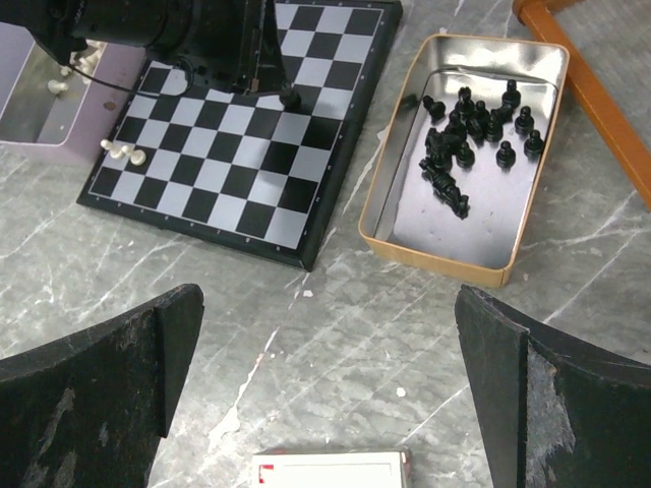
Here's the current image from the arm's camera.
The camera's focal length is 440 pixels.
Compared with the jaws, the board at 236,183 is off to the left.
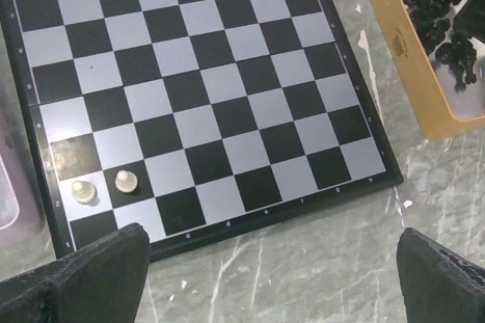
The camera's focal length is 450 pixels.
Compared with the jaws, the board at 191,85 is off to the left.
